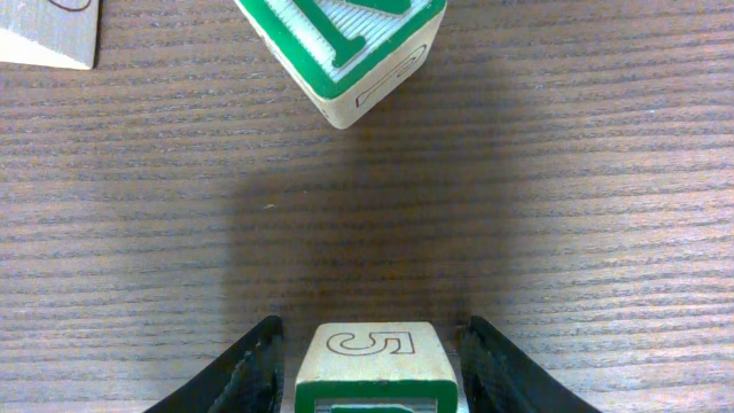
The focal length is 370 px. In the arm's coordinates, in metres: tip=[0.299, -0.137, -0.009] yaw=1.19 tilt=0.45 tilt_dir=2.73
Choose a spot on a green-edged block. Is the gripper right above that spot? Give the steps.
Green-edged block: pixel (369, 366)
Spot straight below the gripper: (366, 338)
Offset right in the picture: about 0.001 m
Offset up in the picture: about 0.003 m
Picture right, in the arm's axes = (cos(yaw), sin(yaw)) = (cos(1.19), sin(1.19)) = (0.372, 0.928)
Picture up, in the arm's axes = (-sin(yaw), cos(yaw)) = (-0.928, 0.372)
Move = offset right * picture right + offset up * picture up = 0.001 * (0.372, 0.928) + 0.003 * (-0.928, 0.372) = (-0.002, 0.002) m
New position = tip + move = (0.299, -0.137) + (-0.002, 0.002) = (0.297, -0.135) m
Distance to move = sqrt((-0.002)^2 + 0.002^2) = 0.003 m
Lined up (within 0.02 m)? 0.003 < 0.02, so yes
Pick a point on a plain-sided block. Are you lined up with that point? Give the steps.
Plain-sided block: pixel (46, 32)
Spot straight below the gripper: (366, 338)
Offset right in the picture: about -0.070 m
Offset up in the picture: about 0.070 m
Picture right, in the arm's axes = (cos(yaw), sin(yaw)) = (cos(1.19), sin(1.19)) = (0.372, 0.928)
Picture up, in the arm's axes = (-sin(yaw), cos(yaw)) = (-0.928, 0.372)
Move = offset right * picture right + offset up * picture up = -0.070 * (0.372, 0.928) + 0.070 * (-0.928, 0.372) = (-0.091, -0.039) m
New position = tip + move = (0.299, -0.137) + (-0.091, -0.039) = (0.208, -0.176) m
Distance to move = sqrt((-0.091)^2 + (-0.039)^2) = 0.099 m
Lined up (within 0.02 m)? 0.099 >= 0.02, so no
